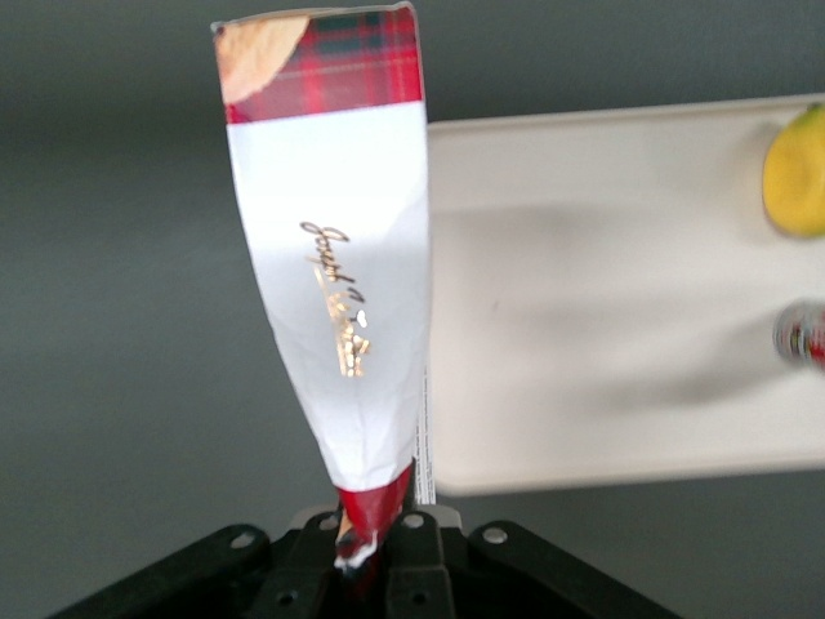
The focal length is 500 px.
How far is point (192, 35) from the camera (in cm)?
33.9
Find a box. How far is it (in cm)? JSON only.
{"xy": [339, 245], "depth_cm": 9.7}
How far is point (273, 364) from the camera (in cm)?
36.7
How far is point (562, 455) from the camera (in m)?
0.377
